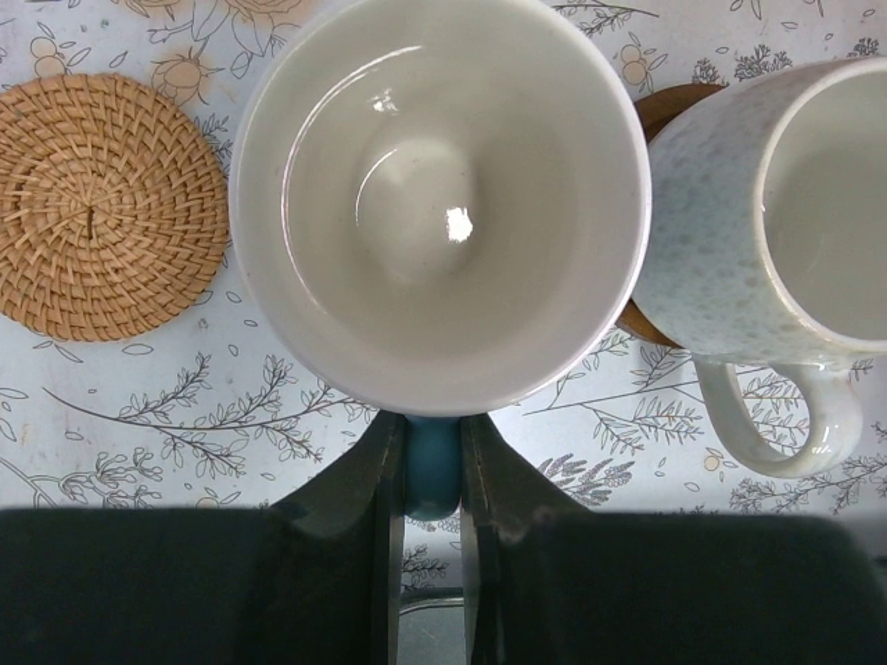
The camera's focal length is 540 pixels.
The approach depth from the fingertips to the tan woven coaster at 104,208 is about 8cm.
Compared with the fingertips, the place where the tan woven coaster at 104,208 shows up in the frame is higher.
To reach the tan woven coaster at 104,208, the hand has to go left.
